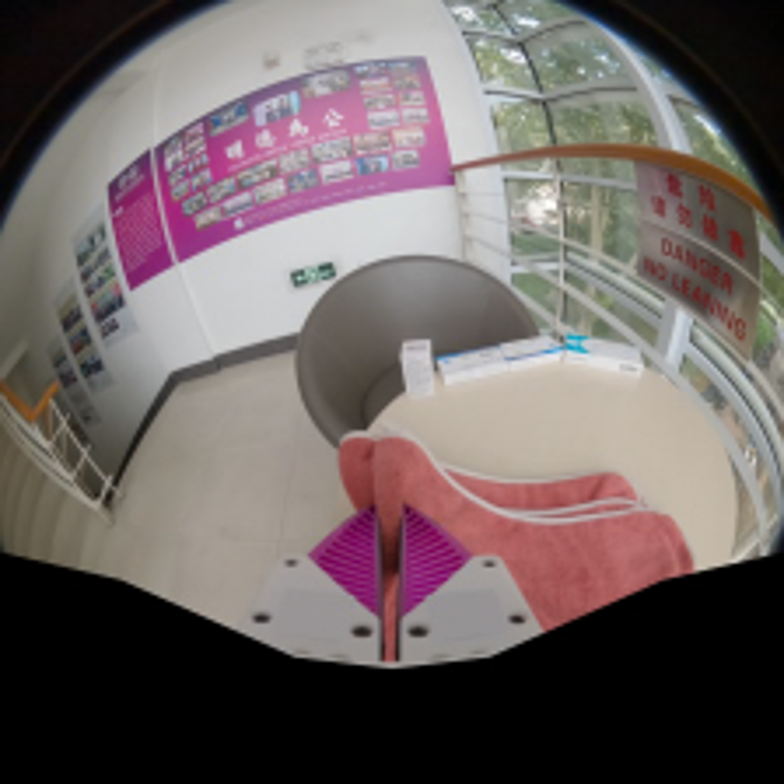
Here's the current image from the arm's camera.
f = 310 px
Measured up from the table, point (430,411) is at 0.00 meters.
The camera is 0.30 meters above the table.
